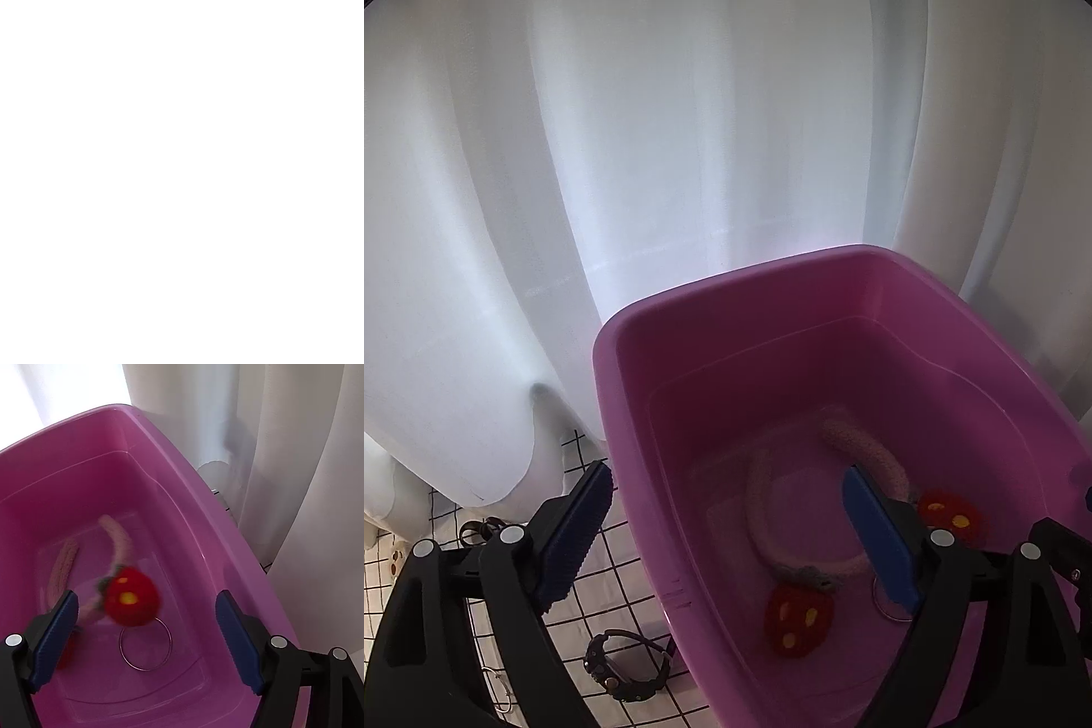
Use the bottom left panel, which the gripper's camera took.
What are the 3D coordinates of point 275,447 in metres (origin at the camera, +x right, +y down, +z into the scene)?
(0.079, -0.079, 0.165)

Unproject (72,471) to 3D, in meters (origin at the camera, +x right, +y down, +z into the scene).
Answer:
(-0.148, -0.103, 0.278)

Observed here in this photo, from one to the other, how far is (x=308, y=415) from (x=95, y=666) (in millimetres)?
346

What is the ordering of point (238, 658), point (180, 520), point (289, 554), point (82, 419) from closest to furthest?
1. point (238, 658)
2. point (289, 554)
3. point (180, 520)
4. point (82, 419)

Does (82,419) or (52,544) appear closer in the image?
(82,419)

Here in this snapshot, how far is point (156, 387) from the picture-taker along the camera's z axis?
0.641ft

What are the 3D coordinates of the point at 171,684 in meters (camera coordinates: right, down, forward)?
(-0.007, 0.175, 0.253)

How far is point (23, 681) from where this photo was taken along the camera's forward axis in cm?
5.4

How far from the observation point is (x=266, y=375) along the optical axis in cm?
12.0

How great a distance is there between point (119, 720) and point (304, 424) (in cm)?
35.8

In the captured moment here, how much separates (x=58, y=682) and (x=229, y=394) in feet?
1.41

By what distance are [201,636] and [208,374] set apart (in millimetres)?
299

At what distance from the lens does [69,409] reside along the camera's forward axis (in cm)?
22.8

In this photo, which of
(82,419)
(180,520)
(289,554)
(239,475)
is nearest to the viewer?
(289,554)

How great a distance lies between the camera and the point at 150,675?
0.845ft

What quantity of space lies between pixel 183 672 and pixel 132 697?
7.2cm

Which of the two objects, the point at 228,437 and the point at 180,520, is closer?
the point at 180,520

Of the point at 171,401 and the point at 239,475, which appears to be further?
the point at 239,475

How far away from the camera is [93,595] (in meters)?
0.31

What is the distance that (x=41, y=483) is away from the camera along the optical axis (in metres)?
0.27

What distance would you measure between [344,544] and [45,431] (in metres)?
0.32

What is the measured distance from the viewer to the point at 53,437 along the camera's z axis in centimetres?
23.1

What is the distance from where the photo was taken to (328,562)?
0.454 ft
